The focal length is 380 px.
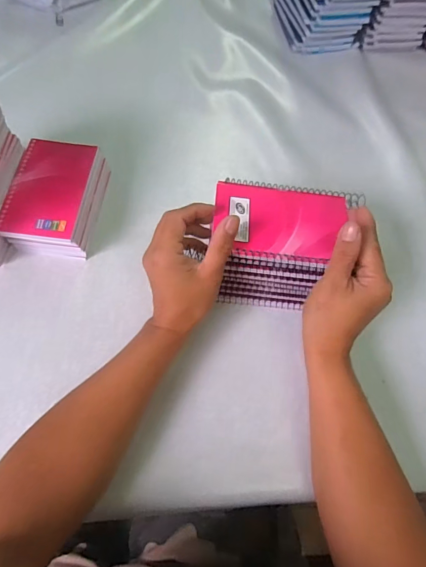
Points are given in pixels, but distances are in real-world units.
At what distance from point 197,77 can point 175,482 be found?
0.561 meters

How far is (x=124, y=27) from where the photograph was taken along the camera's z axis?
1.971 ft

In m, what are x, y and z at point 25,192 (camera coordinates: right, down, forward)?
(-0.200, -0.097, 0.381)

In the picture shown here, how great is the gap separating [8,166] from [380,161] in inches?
18.33

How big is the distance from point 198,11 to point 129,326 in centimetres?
57.6

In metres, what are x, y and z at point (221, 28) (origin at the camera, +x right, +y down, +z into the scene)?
(0.014, -0.439, 0.628)

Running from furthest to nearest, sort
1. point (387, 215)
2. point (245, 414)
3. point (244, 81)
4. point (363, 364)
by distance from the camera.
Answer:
point (244, 81) > point (387, 215) > point (363, 364) > point (245, 414)

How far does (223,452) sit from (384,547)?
0.133 m

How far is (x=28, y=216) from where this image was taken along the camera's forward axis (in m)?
0.374

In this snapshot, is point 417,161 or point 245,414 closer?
point 245,414

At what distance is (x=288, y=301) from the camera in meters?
0.375

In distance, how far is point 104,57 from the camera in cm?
56.8

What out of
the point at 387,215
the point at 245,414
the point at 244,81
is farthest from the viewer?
the point at 244,81

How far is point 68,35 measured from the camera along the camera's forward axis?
1.887 ft

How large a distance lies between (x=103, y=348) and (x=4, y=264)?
0.490 feet

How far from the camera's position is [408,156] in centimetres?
52.9

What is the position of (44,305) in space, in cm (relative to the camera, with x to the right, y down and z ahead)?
(-18.2, 2.4, 39.2)

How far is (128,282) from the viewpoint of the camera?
16.30 inches

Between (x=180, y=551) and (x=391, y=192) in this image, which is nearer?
(x=180, y=551)

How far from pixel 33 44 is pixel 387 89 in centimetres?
55.6

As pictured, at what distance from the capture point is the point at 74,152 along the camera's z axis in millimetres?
413

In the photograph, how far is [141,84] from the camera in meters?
0.560

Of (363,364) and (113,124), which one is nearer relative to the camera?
(363,364)
